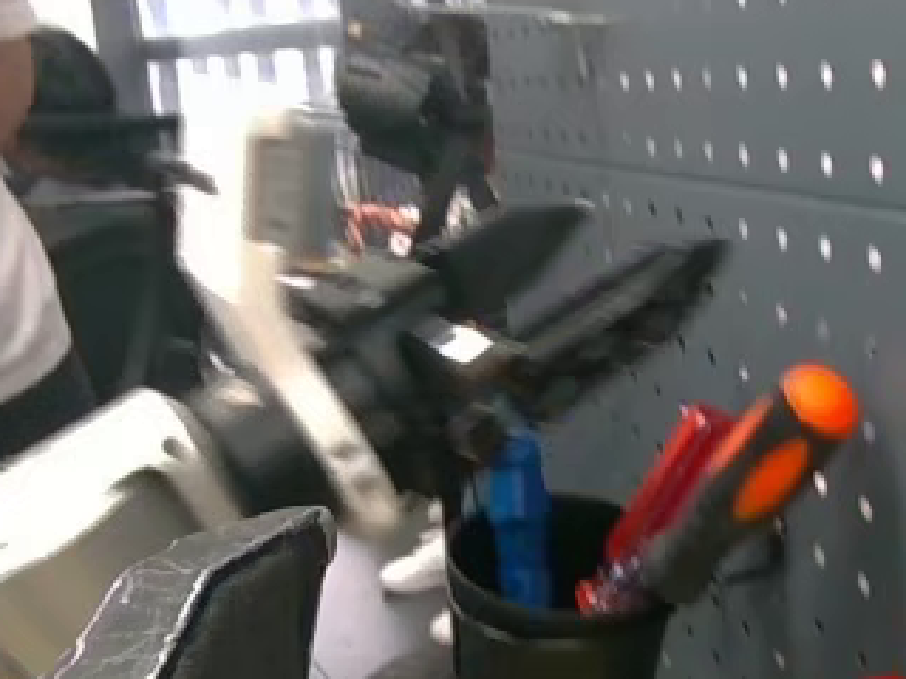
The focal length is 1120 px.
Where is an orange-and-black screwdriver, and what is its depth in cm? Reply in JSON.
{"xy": [799, 422], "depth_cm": 30.9}
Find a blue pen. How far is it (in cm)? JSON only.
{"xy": [516, 479], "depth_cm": 35.7}
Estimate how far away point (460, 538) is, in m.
0.37
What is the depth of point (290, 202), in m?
0.28
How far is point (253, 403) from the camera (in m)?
0.28
